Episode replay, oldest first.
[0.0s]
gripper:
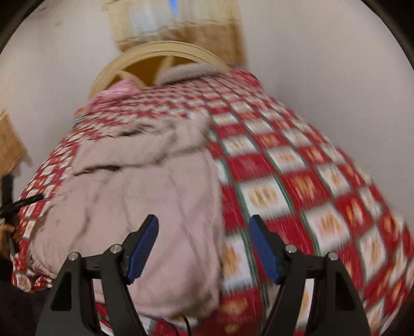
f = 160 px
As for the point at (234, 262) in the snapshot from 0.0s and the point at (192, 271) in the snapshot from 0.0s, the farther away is the point at (234, 262) in the snapshot from 0.0s.
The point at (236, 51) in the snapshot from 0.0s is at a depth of 130cm.
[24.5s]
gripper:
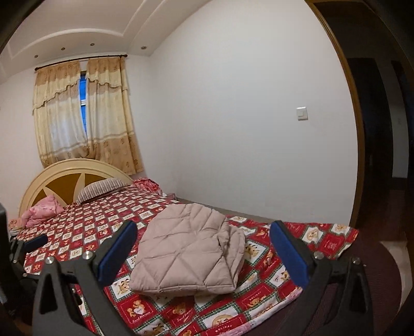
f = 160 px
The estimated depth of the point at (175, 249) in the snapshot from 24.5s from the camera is 31cm.
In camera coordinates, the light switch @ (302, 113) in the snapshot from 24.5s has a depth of 103cm.
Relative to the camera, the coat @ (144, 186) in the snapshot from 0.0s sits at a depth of 30cm.
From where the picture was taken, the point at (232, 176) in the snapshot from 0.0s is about 32cm away.
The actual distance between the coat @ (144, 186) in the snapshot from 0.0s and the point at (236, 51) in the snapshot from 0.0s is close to 173cm.
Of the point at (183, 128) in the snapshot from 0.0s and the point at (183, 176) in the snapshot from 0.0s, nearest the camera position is the point at (183, 176) in the snapshot from 0.0s.
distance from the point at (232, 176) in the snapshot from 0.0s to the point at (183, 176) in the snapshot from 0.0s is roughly 10cm
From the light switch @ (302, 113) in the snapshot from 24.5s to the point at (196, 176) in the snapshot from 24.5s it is 143cm.
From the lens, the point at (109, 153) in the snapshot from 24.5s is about 174cm away.
